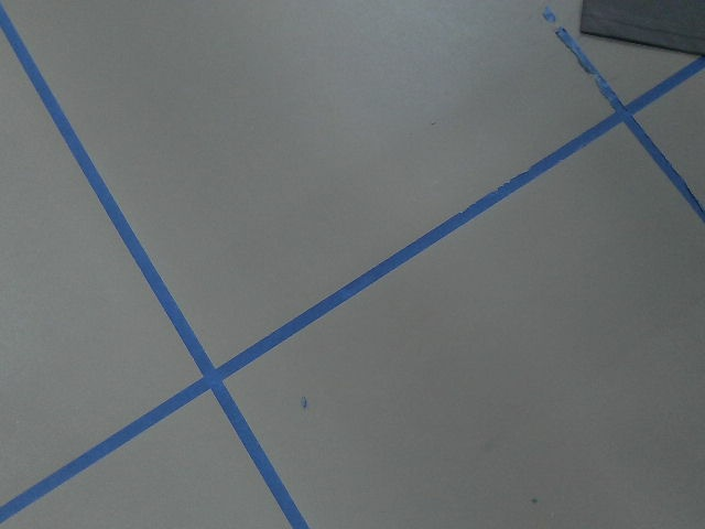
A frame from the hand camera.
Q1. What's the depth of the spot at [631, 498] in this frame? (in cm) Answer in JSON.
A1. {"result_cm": 38.4}

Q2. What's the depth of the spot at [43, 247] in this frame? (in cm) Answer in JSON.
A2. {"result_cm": 40.9}

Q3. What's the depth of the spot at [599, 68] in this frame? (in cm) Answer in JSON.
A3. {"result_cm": 44.5}

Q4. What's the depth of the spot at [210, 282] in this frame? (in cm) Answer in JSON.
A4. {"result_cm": 40.7}

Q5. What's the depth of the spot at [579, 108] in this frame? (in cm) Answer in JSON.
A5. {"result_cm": 43.8}

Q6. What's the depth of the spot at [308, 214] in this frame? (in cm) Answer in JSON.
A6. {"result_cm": 41.8}

